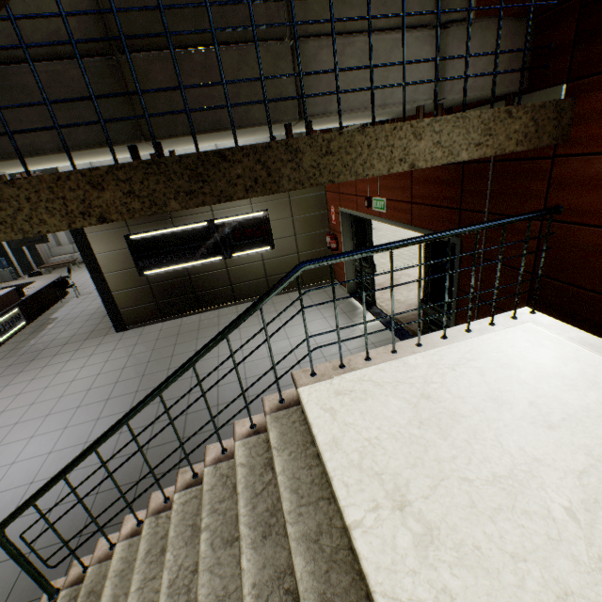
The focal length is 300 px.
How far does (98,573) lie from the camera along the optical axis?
251 centimetres

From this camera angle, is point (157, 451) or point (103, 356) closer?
point (157, 451)

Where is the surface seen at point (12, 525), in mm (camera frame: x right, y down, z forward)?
(-3410, 2654, 3561)

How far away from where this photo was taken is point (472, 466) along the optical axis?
1.62 metres

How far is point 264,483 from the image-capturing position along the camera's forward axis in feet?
6.81

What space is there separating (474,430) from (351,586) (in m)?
1.07

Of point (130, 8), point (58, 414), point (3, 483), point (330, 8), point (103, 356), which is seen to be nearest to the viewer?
point (130, 8)

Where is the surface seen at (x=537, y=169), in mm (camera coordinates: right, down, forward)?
(2022, -1121, 2572)

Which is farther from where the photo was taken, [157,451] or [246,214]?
[246,214]

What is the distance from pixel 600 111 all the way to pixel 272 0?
2300 mm

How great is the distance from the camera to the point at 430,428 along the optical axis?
1874mm

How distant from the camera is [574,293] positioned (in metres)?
2.51

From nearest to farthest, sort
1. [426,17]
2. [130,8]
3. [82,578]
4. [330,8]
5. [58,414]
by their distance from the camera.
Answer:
[130,8], [330,8], [426,17], [82,578], [58,414]

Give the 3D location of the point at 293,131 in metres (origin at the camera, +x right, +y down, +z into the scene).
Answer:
(-0.06, -1.51, 2.69)

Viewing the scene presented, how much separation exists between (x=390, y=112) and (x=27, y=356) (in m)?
9.59

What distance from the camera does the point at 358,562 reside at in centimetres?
132

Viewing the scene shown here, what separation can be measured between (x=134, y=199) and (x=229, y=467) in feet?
6.86

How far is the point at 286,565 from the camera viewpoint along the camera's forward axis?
1.63 m

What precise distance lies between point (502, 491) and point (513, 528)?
168 mm

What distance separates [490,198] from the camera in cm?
309

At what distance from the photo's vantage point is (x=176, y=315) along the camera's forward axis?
27.2 feet

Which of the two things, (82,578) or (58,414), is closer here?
(82,578)

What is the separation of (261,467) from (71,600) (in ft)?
6.90
